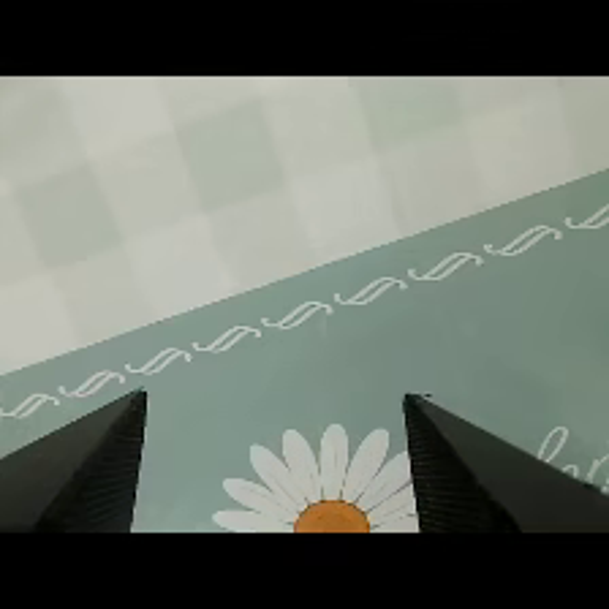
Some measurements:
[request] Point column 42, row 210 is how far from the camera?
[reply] In this image, the depth of point column 42, row 210 is roughly 29.6 cm.
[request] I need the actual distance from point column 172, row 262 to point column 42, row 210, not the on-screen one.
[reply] The estimated distance from point column 42, row 210 to point column 172, row 262 is 6.3 cm.
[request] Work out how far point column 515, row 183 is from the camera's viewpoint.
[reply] Point column 515, row 183 lies at roughly 28.4 cm from the camera.
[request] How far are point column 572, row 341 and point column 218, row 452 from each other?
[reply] distance from point column 572, row 341 to point column 218, row 452 is roughly 17.7 cm
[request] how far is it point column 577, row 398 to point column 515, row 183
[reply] The distance separating point column 577, row 398 and point column 515, row 183 is roughly 10.7 cm.
